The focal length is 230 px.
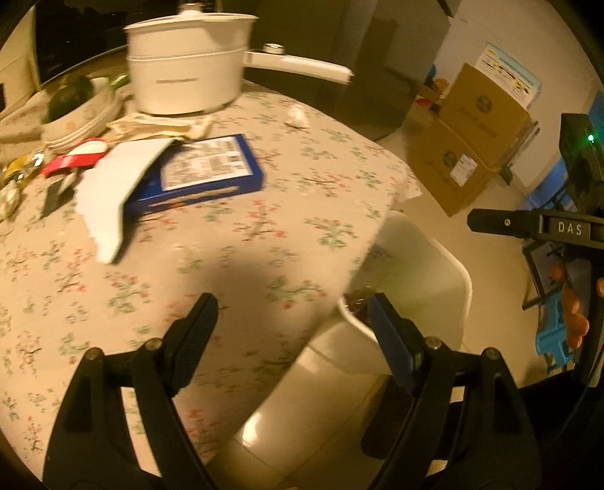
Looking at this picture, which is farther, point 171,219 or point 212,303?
point 171,219

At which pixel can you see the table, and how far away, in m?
[211,271], 0.198 m

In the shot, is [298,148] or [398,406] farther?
[398,406]

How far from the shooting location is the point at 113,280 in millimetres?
168

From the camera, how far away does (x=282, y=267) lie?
21.5cm

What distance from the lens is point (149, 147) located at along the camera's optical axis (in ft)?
0.66

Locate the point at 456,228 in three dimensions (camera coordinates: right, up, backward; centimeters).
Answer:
(71.9, 3.9, -83.5)

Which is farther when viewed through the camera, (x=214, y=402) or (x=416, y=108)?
(x=416, y=108)

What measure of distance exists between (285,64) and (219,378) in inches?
18.49

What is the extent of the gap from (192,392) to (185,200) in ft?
0.60

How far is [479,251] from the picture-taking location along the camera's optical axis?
2.617ft

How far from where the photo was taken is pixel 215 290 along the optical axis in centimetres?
18.9

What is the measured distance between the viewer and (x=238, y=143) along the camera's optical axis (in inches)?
10.49

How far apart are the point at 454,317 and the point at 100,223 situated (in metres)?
0.51

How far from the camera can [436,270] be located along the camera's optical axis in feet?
1.24

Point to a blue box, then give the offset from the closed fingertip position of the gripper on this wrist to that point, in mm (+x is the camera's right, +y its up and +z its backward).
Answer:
(204,170), offset (-94, 107, -98)

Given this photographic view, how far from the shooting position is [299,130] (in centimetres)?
36.2

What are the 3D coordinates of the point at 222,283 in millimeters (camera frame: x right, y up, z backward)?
(-61, -41, -193)

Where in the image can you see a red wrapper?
[76, 158]

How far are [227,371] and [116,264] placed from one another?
14.5cm
